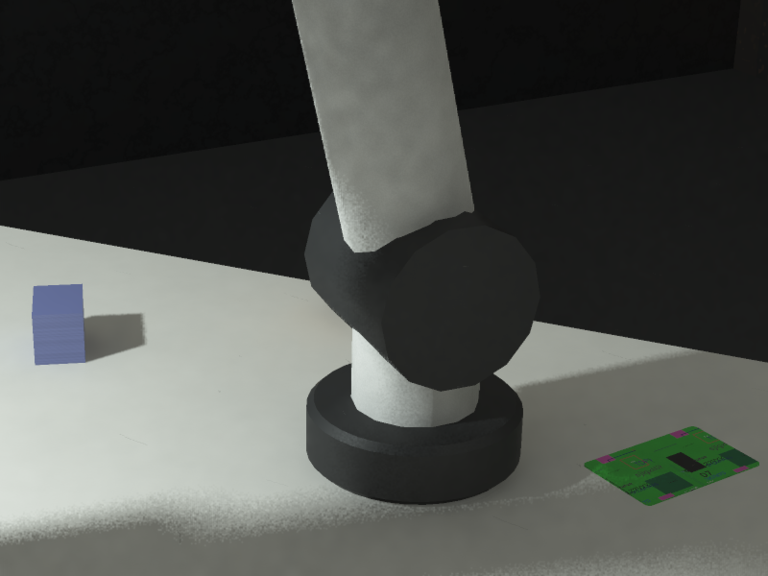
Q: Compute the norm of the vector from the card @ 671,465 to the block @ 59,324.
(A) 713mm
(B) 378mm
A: B
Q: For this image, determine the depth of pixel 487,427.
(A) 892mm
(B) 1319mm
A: A
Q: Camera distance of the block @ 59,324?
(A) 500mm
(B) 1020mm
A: B
